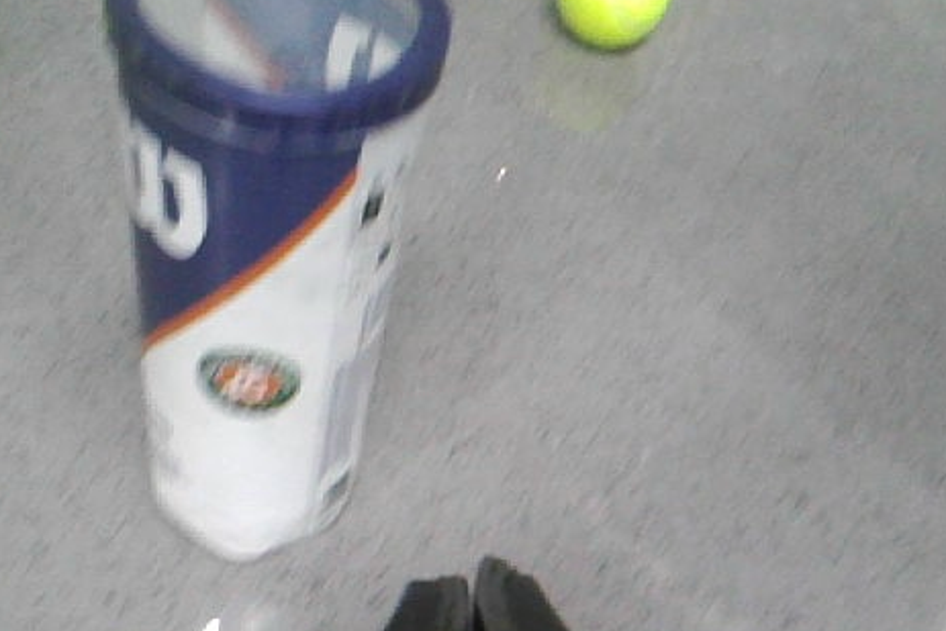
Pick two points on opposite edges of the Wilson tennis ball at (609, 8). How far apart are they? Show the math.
Real size ≈ 6.1 cm
Edges: (558, 8), (665, 8)
Apparent size = 665 − 558 = 107 px
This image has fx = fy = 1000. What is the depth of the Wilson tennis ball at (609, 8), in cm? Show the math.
Distance = focal length × real size / apparent size = 1000 × 6.1 / 107 = 57.0 cm
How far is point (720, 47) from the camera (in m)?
0.621
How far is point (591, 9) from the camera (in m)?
0.572
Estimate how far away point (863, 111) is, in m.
0.608
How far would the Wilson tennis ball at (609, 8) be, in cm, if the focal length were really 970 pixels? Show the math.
Distance = focal length × real size / apparent size = 970 × 6.1 / 107 = 55.3 cm
